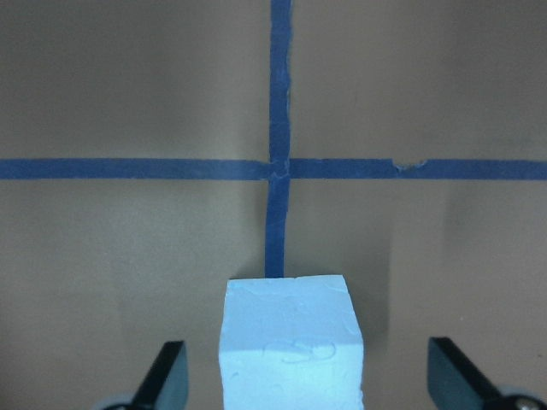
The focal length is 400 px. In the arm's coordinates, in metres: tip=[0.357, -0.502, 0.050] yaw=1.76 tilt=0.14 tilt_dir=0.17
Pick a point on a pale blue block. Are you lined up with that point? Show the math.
Pale blue block: pixel (291, 352)
Spot straight below the gripper: (304, 348)
Gap right in the picture: about -0.006 m
Gap up in the picture: about 0.002 m
Picture right, in the arm's axes = (cos(yaw), sin(yaw)) = (cos(1.76), sin(1.76)) = (-0.188, 0.982)
Picture up, in the arm's axes = (-sin(yaw), cos(yaw)) = (-0.982, -0.188)
Move = gap right * picture right + gap up * picture up = -0.006 * (-0.188, 0.982) + 0.002 * (-0.982, -0.188) = (-0.001, -0.006) m
Target = tip + move = (0.357, -0.502) + (-0.001, -0.006) = (0.356, -0.508) m
Length of the move = sqrt((-0.001)^2 + (-0.006)^2) = 0.006 m
Lined up (within 0.02 m)? 0.006 < 0.02, so yes
